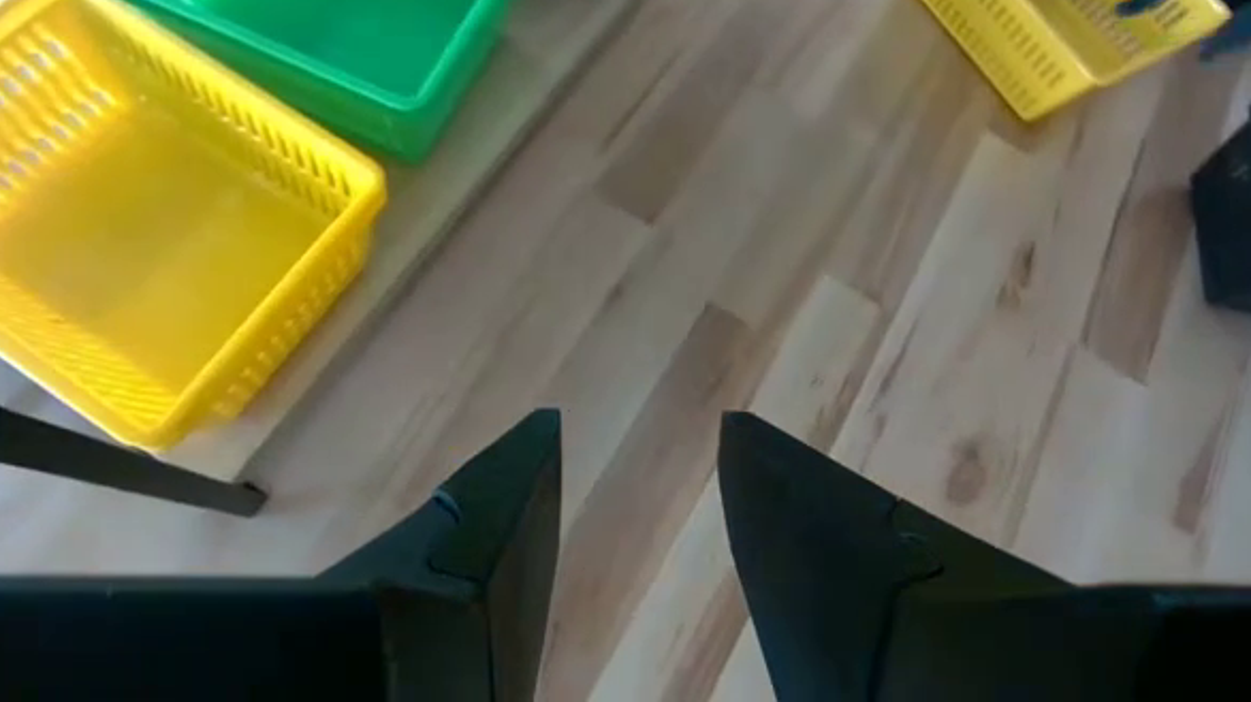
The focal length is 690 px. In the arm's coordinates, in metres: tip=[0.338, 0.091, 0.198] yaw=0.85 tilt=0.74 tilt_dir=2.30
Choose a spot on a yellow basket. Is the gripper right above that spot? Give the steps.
Yellow basket: pixel (141, 212)
Where the gripper would land: (563, 545)
Gap right in the image ≈ -0.178 m
Gap up in the image ≈ 0.122 m
Image right, in the arm's axes = (cos(yaw), sin(yaw)) = (cos(0.85), sin(0.85)) = (0.660, 0.751)
Image up, in the arm's axes = (-sin(yaw), cos(yaw)) = (-0.751, 0.660)
Move = gap right · image right + gap up · image up = -0.178 · (0.660, 0.751) + 0.122 · (-0.751, 0.660) = (-0.209, -0.053) m
Target = tip + move = (0.338, 0.091) + (-0.209, -0.053) = (0.129, 0.038) m
Distance to move = √((-0.209)² + (-0.053)²) = 0.216 m
Lined up (within 0.02 m)? 0.216 ≥ 0.02, so no
